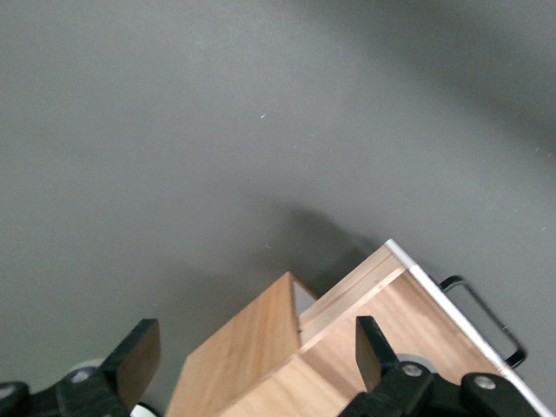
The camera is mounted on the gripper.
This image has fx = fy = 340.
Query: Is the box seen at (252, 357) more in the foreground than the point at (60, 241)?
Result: yes
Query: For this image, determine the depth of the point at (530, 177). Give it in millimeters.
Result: 517 mm
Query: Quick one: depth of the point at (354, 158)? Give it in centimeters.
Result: 50.8 cm
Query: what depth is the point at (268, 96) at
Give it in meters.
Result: 0.481 m
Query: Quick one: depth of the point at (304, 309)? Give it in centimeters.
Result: 49.6 cm
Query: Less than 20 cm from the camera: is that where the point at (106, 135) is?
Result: no
